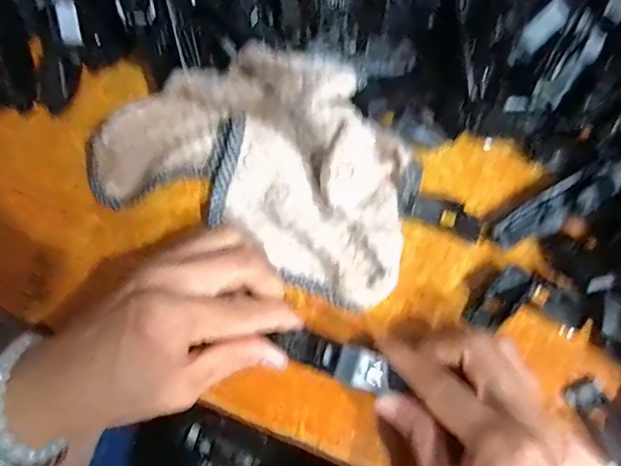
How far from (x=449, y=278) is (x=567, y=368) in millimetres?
76

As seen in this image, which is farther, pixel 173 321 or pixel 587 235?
pixel 587 235

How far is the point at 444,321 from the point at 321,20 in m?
0.182

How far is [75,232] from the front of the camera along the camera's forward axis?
0.270 m

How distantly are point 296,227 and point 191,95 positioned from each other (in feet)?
0.308

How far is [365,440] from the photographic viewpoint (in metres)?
0.239

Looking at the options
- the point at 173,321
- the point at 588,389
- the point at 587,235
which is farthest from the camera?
the point at 587,235

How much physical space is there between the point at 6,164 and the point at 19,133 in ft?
0.068

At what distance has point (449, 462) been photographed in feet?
0.657

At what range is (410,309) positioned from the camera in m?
0.255

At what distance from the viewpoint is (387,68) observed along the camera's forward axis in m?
0.274

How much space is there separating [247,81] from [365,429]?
19.6 centimetres

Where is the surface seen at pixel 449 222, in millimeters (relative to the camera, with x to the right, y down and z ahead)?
(79, -6, 268)

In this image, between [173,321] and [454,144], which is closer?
[173,321]

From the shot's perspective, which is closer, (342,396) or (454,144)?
(342,396)

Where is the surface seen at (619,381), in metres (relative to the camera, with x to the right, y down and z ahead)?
(0.160, 0.077, 0.242)

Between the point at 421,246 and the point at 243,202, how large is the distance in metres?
0.104

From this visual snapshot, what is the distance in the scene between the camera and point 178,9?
0.886 feet

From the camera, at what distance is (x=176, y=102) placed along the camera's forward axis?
25.9 cm

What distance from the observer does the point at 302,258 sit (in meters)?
0.257

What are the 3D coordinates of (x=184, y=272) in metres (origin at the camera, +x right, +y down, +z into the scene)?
(-0.056, 0.017, 0.207)

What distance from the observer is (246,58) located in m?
0.257

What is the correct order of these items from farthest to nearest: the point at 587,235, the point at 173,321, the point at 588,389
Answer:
the point at 587,235
the point at 588,389
the point at 173,321
